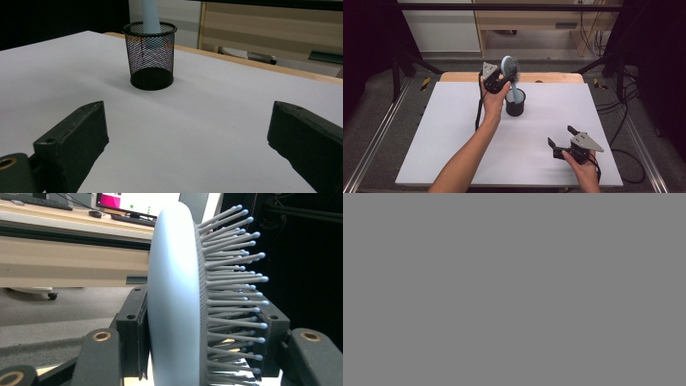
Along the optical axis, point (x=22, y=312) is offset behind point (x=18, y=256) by 0.375 metres.
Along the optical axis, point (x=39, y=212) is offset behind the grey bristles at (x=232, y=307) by 0.925 metres.
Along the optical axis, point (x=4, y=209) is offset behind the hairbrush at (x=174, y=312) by 0.853 metres.
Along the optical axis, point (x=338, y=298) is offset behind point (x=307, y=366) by 0.921 metres.
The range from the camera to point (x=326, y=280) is 1.024 metres.
